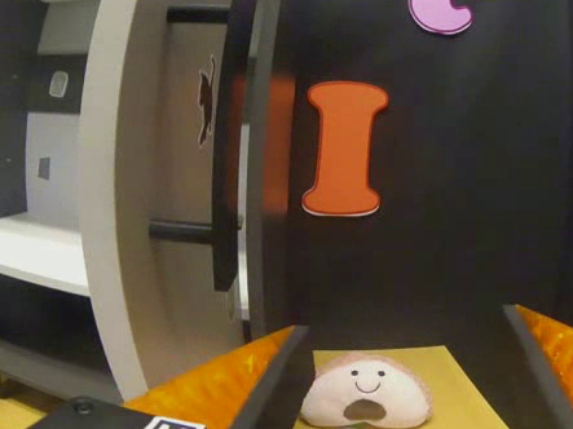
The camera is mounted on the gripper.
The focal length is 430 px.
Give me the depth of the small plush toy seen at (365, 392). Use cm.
About 63.3 centimeters.
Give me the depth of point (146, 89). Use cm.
About 16.1 centimeters.
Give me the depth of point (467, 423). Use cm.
About 64.1 centimeters.
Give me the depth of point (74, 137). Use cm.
About 72.4 centimeters.
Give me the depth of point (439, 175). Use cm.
About 88.6 centimeters.
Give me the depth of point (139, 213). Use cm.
About 17.0 centimeters.
